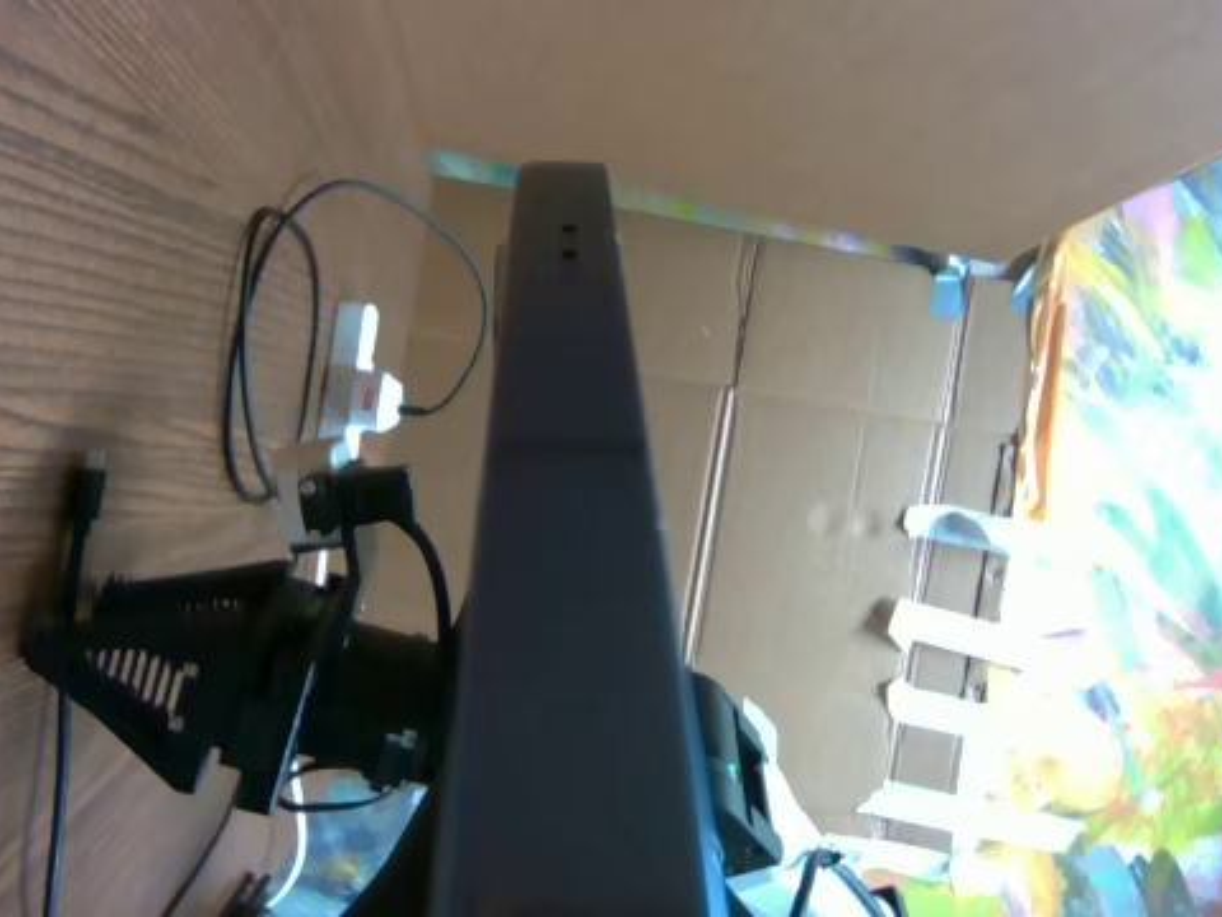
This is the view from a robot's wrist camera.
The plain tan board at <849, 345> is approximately 28.7 cm in width.
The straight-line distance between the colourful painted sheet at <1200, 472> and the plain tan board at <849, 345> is 55.4 cm.
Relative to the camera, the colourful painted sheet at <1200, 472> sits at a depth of 117.9 cm.
